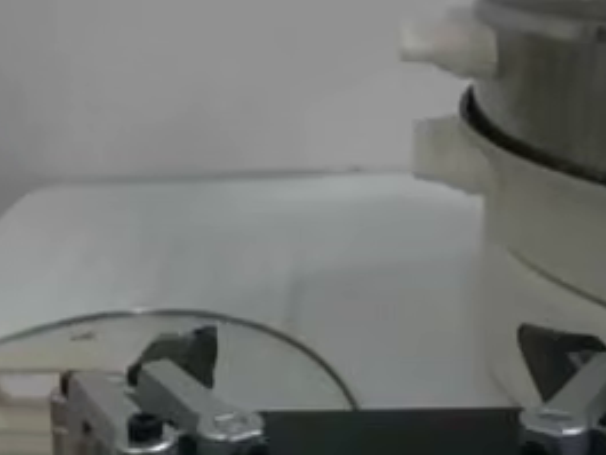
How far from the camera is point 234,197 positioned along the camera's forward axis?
0.694m

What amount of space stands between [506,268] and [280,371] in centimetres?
14.8

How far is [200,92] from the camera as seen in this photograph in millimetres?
713

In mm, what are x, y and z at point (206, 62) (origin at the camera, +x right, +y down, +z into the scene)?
(-90, -155, 701)

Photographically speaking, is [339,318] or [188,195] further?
[188,195]

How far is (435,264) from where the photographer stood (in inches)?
22.02

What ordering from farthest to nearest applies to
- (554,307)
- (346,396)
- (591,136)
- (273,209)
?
(273,209) → (346,396) → (554,307) → (591,136)

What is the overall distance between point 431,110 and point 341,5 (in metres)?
0.130

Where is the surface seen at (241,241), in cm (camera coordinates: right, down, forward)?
(-4.9, 1.0, 61.3)

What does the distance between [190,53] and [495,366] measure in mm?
427

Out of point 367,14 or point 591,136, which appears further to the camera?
point 367,14

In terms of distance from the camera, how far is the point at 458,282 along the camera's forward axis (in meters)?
0.532

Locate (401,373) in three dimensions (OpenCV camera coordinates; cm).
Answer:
(5.7, 8.4, 44.1)

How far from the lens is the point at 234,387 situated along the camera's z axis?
0.434 m

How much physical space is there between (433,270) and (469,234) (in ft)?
0.226

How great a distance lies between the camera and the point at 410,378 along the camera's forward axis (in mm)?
436

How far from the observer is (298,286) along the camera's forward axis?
0.540 metres

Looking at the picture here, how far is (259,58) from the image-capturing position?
2.281ft

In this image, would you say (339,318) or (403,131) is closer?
(339,318)

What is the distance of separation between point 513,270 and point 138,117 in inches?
18.36

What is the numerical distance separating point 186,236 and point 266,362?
0.670 feet

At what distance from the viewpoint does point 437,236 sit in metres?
0.599

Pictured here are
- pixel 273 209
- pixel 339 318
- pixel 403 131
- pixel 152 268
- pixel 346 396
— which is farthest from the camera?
pixel 403 131
